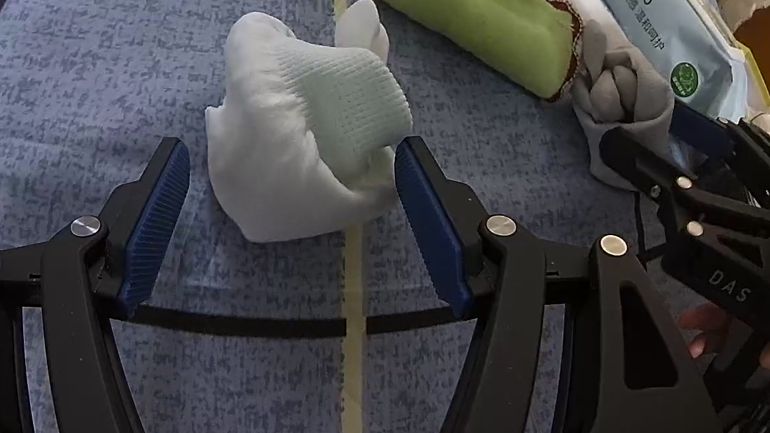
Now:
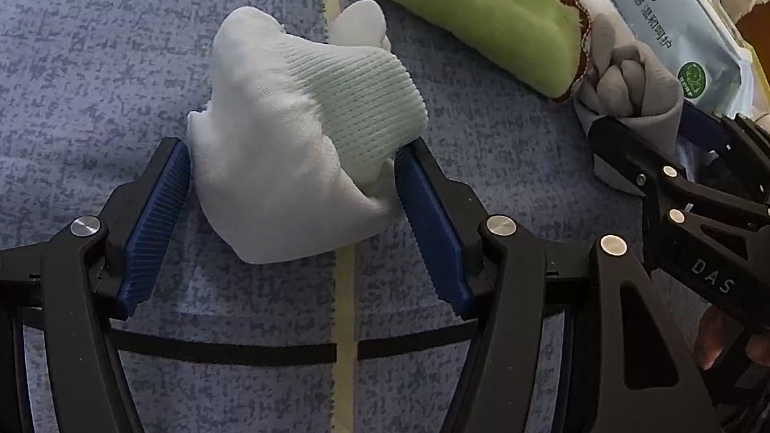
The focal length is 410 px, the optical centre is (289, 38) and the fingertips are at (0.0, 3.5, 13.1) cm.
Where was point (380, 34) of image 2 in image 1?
[374, 36]
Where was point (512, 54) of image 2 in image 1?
[506, 57]
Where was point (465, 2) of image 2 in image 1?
[461, 10]
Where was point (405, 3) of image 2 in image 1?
[405, 11]
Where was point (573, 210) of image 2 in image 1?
[566, 200]
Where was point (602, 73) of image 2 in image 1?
[595, 78]
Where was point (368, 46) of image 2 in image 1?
[358, 47]
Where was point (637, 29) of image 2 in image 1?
[631, 32]
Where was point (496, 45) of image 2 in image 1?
[490, 49]
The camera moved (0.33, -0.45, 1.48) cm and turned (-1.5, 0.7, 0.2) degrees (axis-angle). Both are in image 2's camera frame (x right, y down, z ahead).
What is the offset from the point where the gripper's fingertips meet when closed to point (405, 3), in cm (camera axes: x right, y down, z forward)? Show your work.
Same point in image 1: (405, 11)
Lens distortion: small
Without the rotation = (405, 11) rotated by (1.5, -0.7, -0.2) degrees = (400, 0)
Shift in x = 400 - 405 = -5 px, too small to triangulate
Depth ~ 16.9 cm
Right of the camera = (x - centre x) * depth / focal length = (405 - 289) * 16.9 / 410 = 4.8 cm
Down from the camera = (y - centre y) * depth / focal length = (3 - 38) * 16.9 / 410 = -1.4 cm
Offset = (right, down, depth) - fingertips = (4.8, -1.4, 16.9) - (0.0, 3.5, 13.1) = (4.8, -4.9, 3.8) cm
Between the fingers? no
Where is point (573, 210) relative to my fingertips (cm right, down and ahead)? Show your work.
Same point in image 1: (566, 200)
Lens distortion: too large to triangulate
Depth ~ 13.6 cm
Right of the camera ~ 12.5 cm
Down from the camera ~ 7.5 cm
Offset = (right, down, depth) - fingertips = (12.5, 7.5, 13.6) - (0.0, 3.5, 13.1) = (12.5, 4.0, 0.5) cm
Between the fingers? no
